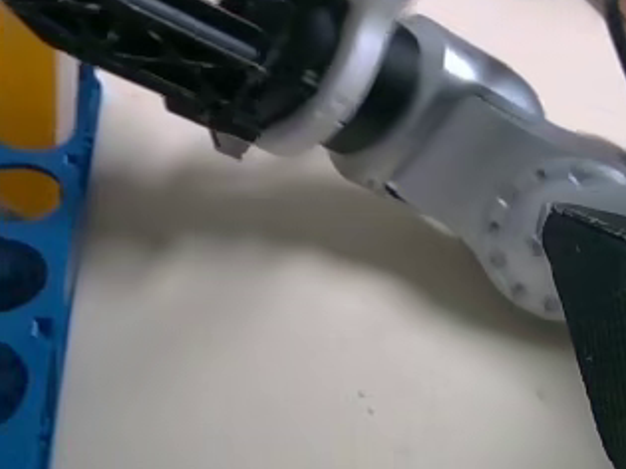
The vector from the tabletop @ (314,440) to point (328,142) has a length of 9.4 cm.
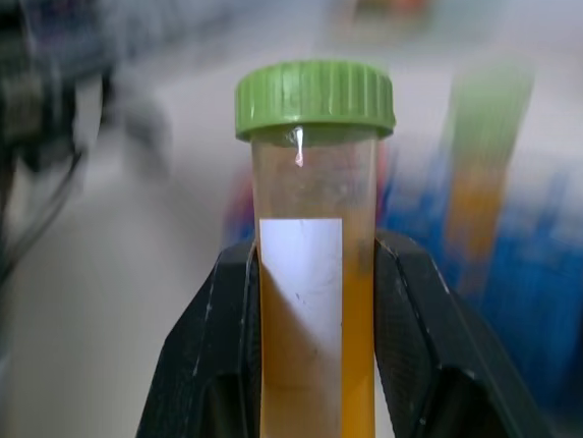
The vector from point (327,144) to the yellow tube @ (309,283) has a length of 2.7 cm.
